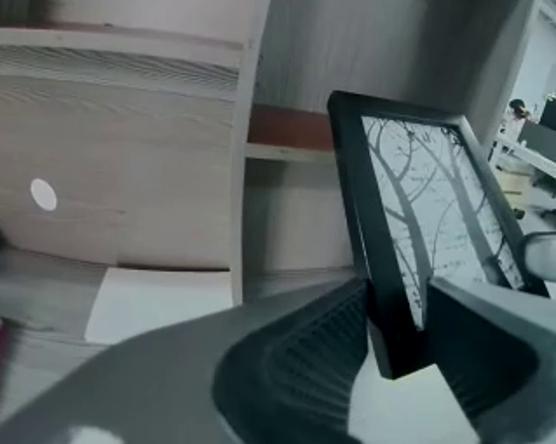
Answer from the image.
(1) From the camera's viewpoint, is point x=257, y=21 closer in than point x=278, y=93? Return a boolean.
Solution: True
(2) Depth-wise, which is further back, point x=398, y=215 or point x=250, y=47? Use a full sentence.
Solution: Of the pair point x=398, y=215 and point x=250, y=47, the one farther out is point x=250, y=47.
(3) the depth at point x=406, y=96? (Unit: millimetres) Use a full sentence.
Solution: Measured from the camera, point x=406, y=96 is 297 millimetres away.
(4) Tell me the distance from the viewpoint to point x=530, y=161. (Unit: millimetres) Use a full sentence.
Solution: Point x=530, y=161 appears at a camera distance of 1474 millimetres.
